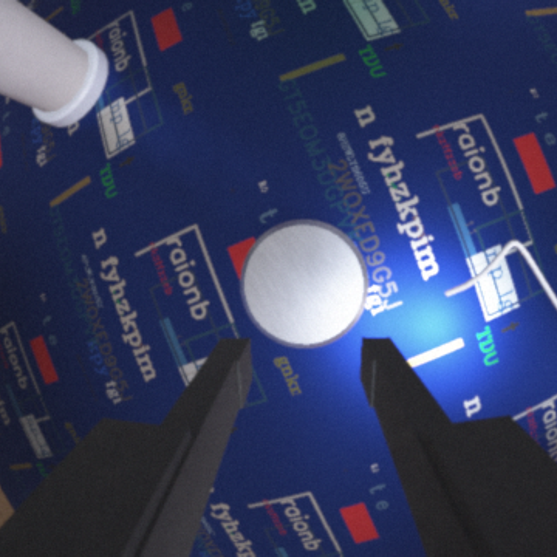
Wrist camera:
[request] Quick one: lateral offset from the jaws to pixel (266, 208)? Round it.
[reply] From here, 3 centimeters to the left.
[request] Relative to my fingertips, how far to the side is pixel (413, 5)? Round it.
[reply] It comes to 9 centimeters to the right.
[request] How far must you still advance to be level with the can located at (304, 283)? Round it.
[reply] Approx. 11 centimeters.
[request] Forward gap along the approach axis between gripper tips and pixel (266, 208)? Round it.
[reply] 15 centimeters in the pointing direction.
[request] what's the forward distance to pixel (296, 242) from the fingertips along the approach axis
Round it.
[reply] It's 11 centimeters.
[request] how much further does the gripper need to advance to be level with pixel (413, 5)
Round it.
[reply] Still 15 centimeters.
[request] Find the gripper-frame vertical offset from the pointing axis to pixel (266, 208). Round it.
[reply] Just 6 centimeters up.
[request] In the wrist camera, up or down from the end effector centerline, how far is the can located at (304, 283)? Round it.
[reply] Approximately 1 centimeter up.
